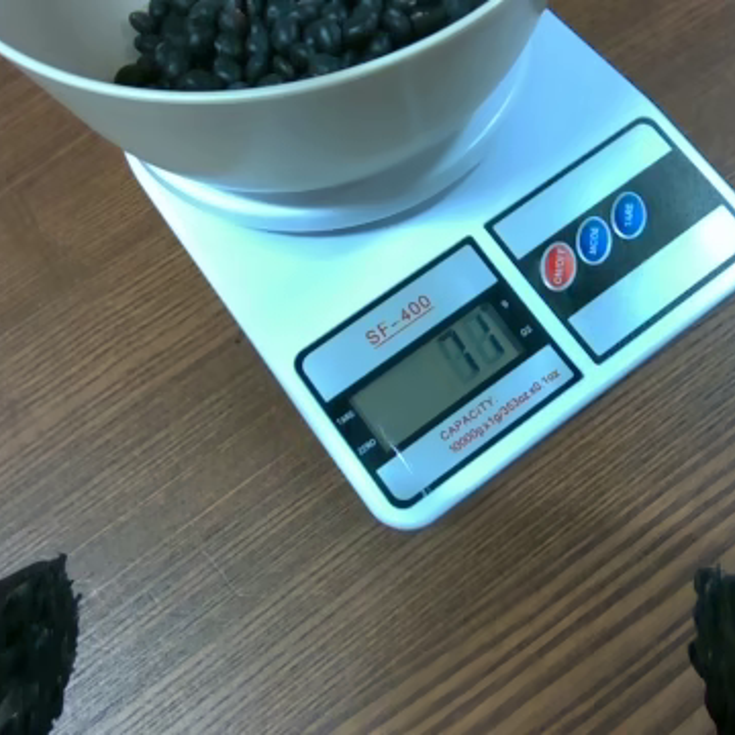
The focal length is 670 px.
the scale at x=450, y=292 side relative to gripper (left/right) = right
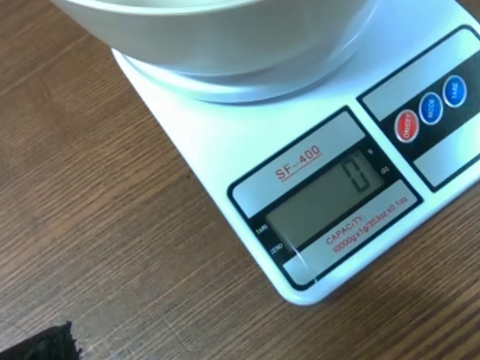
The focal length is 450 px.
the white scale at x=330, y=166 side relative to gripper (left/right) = right
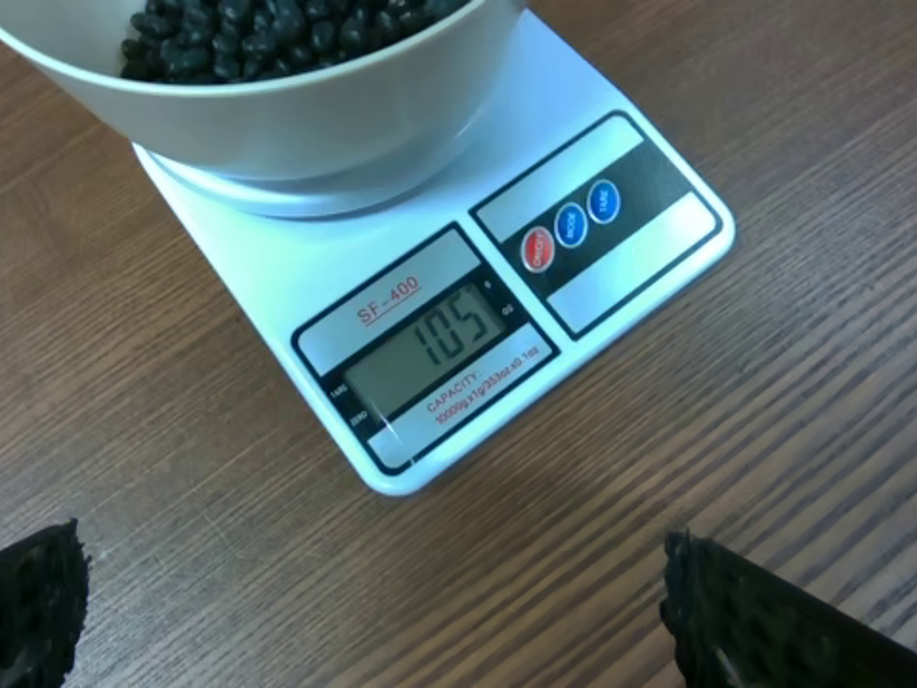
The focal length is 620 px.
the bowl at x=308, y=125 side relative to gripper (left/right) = left
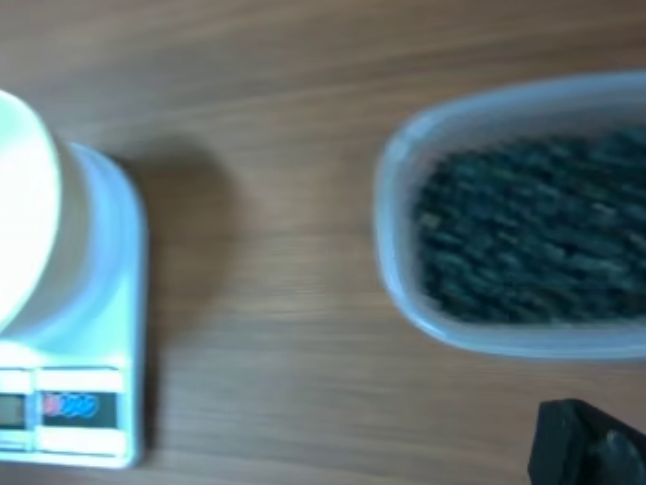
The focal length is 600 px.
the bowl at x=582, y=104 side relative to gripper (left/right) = right
